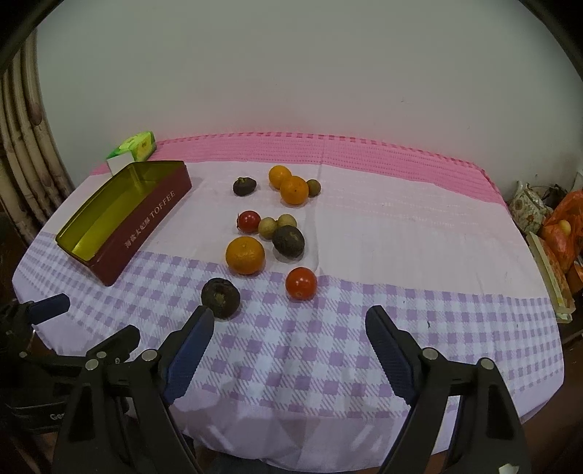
what depth is the red cherry tomato @ [300, 282] at
[A] 369 mm [B] 208 mm [C] 1165 mm [D] 656 mm
[B]
What's the range from the camera to the small oval orange fruit @ [246, 252]?
[A] 441 mm [B] 225 mm
[B]
Measure how far the small oval orange fruit @ [246, 252] and the red cherry tomato @ [300, 282] are from each other.
[A] 63 mm [B] 252 mm [C] 126 mm
[A]
will need to grip the small oval orange fruit @ [246, 252], how wide is it
[A] 41 mm [B] 19 mm [C] 9 mm
[A]
How wide is the red cherry tomato @ [300, 282] where the fingers would close on it?
[A] 29 mm [B] 56 mm
[A]
what is distance of the dark fruit @ [219, 293] to the camera
[A] 369 mm [B] 198 mm [C] 686 mm
[B]
